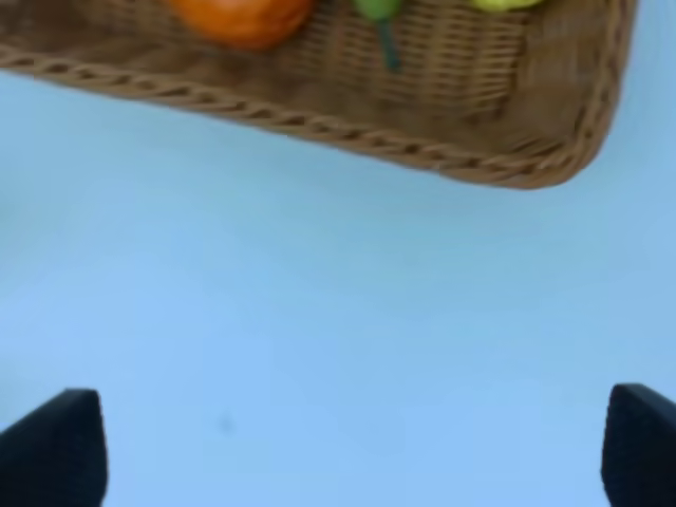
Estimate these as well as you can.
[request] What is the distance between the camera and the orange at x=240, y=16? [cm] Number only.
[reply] 28.9
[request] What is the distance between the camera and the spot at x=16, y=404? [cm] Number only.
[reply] 36.1
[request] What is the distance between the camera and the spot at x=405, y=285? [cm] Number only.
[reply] 34.8
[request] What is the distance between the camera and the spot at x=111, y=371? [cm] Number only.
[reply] 35.7
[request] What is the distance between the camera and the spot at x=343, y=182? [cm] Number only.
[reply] 34.4
